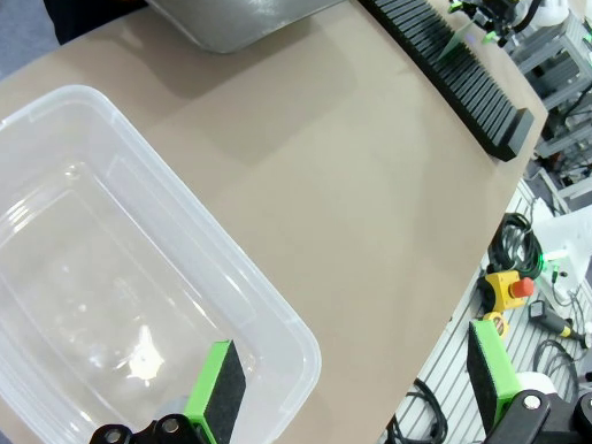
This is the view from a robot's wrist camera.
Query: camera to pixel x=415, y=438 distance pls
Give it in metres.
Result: approx. 0.623 metres
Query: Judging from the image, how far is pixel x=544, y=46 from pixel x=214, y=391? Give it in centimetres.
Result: approx. 258.1 centimetres
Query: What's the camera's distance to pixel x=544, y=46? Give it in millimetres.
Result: approx. 1963 millimetres
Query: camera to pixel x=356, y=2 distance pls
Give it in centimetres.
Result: approx. 68.8 centimetres
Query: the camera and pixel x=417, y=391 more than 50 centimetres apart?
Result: yes
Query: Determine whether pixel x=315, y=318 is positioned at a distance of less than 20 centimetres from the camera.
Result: no
